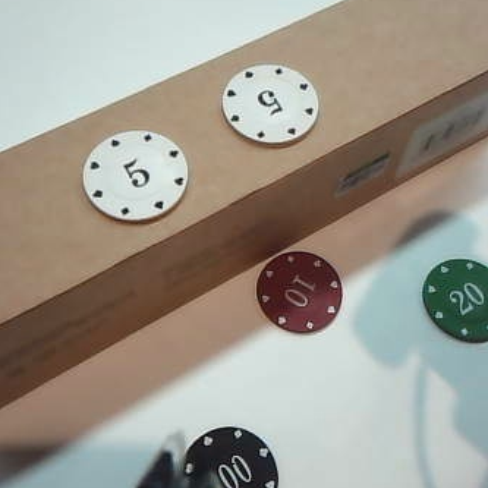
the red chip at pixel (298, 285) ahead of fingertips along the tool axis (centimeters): 18
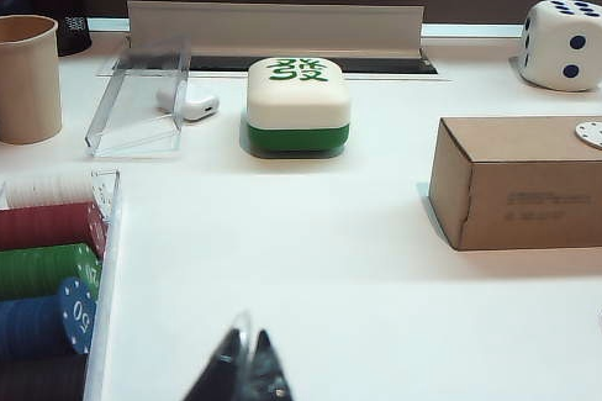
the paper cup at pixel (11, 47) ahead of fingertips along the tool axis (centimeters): 34
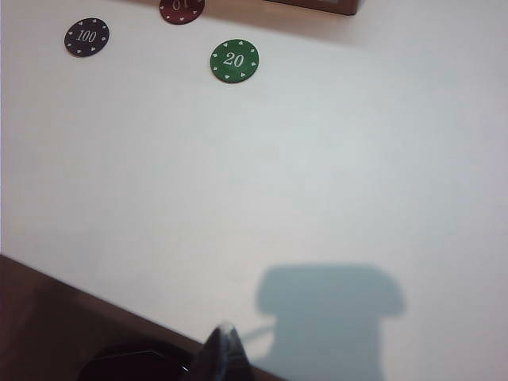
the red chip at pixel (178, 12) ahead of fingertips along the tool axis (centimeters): 27
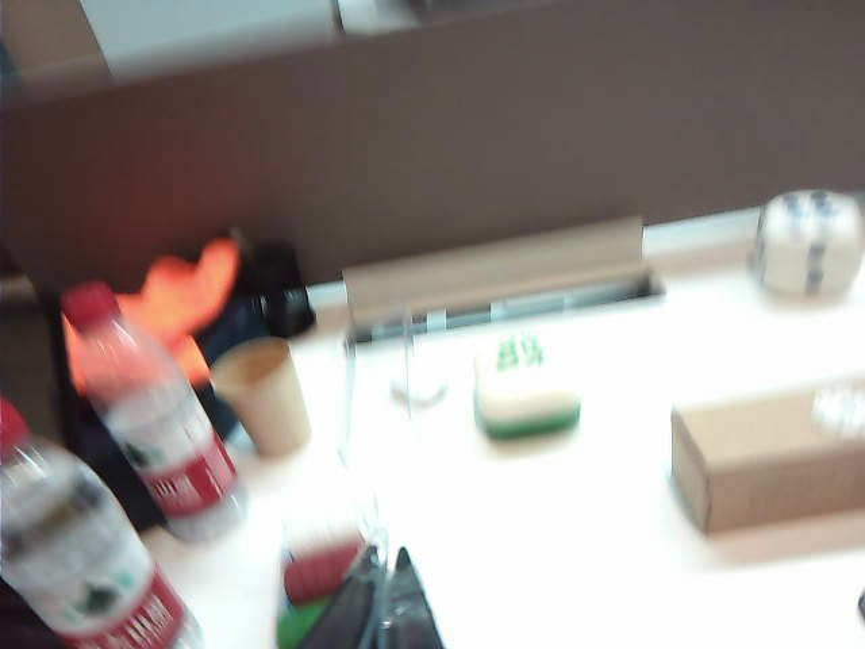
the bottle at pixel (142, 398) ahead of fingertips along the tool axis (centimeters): 28
